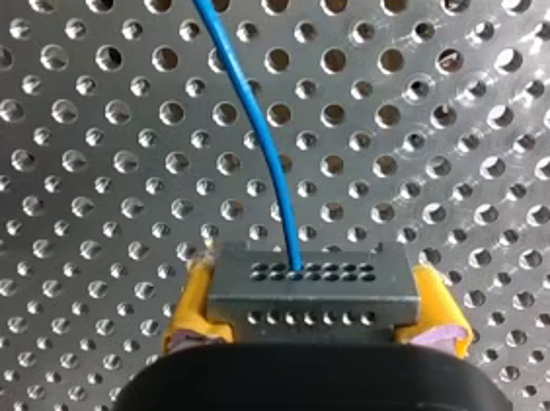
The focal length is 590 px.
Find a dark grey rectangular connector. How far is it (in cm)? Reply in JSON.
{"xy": [340, 300], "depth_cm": 10.8}
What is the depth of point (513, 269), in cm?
24.1
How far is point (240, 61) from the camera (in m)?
0.209
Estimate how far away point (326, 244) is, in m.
0.240
